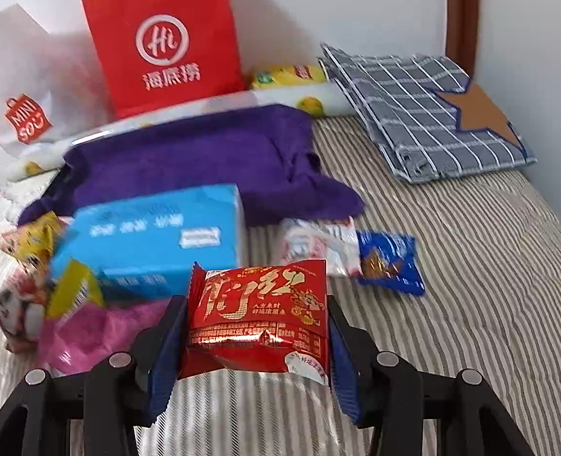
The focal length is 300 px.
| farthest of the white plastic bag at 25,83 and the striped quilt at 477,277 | The white plastic bag. |
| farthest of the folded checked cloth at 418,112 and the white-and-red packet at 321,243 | The folded checked cloth. |
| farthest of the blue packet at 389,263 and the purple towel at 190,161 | The purple towel. |
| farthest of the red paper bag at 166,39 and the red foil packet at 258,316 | The red paper bag. |
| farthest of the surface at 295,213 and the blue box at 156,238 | The surface at 295,213. |
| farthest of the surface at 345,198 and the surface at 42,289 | The surface at 345,198. |
